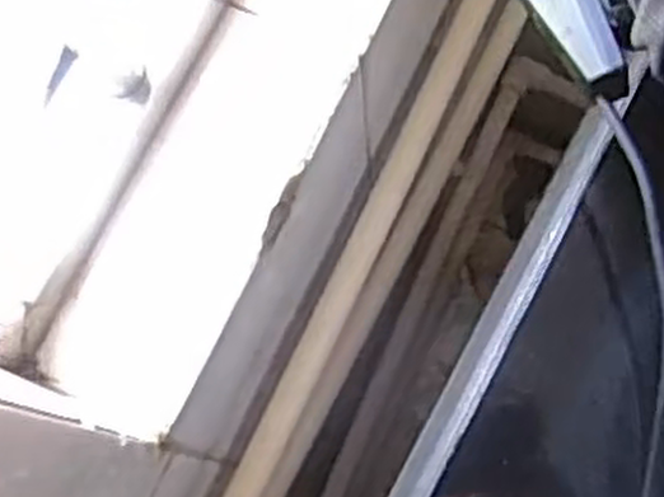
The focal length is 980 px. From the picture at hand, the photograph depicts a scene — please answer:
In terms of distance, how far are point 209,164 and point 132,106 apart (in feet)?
0.139

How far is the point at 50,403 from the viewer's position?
0.420 metres

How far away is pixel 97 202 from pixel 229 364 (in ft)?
0.471

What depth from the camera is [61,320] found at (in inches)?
17.62

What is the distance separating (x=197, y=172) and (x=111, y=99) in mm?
49

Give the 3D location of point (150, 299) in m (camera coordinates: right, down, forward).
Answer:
(-0.079, 0.022, 0.446)

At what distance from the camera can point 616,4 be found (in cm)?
35.9

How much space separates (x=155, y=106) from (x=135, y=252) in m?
0.067

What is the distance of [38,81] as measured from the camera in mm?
438

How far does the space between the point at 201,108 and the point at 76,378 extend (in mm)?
132

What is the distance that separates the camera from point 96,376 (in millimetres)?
440

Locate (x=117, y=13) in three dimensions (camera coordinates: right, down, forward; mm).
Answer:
(-96, -106, 447)

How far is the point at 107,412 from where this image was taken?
1.420 feet

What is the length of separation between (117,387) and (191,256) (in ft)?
0.211

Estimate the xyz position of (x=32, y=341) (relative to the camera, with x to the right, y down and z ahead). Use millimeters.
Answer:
(-127, 39, 436)

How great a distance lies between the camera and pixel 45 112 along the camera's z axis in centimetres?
44.0

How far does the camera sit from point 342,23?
0.478 metres

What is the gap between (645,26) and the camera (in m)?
0.339
